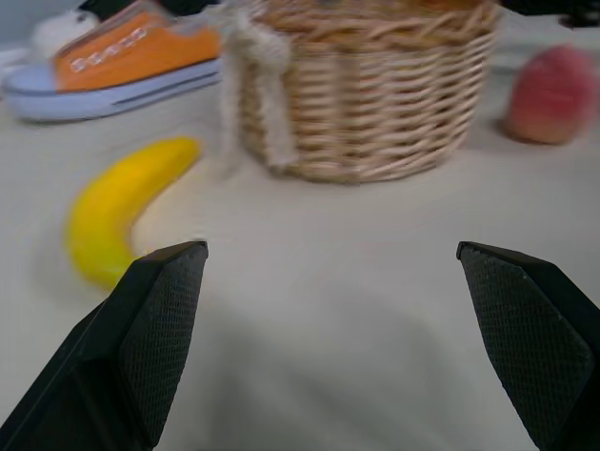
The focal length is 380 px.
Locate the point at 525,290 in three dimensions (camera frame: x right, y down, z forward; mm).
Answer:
(44, 13, 73)

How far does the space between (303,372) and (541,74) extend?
267mm

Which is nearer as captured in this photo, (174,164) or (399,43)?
(399,43)

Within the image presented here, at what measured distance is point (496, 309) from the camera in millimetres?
85

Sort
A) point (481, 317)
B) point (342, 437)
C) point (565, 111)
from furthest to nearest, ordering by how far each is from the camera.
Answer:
point (565, 111) > point (342, 437) > point (481, 317)

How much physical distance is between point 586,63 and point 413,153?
0.14 meters

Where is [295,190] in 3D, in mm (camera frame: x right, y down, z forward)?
(-3, -25, 264)

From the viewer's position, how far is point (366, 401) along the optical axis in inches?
5.47

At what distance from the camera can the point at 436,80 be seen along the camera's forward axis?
0.749 ft

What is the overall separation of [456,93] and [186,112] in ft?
0.86

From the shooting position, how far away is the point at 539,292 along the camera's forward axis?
0.226 feet

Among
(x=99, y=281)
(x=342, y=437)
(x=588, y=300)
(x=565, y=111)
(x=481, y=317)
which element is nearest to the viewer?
(x=588, y=300)

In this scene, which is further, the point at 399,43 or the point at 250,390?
the point at 399,43

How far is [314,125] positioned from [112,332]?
197 millimetres

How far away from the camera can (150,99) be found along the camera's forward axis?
1.323 ft

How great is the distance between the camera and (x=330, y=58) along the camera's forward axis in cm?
21.0

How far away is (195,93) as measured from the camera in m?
0.43

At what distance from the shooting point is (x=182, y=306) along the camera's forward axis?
0.281 feet

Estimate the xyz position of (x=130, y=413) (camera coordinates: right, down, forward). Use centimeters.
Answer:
(-2.9, 3.2, 6.3)

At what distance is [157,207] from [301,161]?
10.4cm

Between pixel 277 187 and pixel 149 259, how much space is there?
193 millimetres

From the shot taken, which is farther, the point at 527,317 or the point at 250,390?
the point at 250,390

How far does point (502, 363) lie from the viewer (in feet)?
0.27
